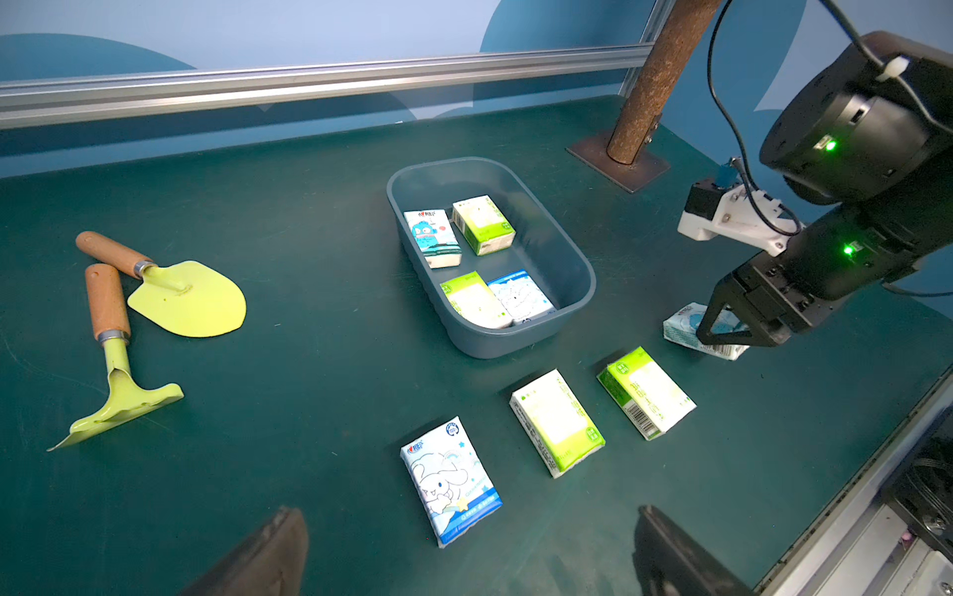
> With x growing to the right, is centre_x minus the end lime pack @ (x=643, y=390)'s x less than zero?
yes
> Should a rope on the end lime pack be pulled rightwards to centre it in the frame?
no
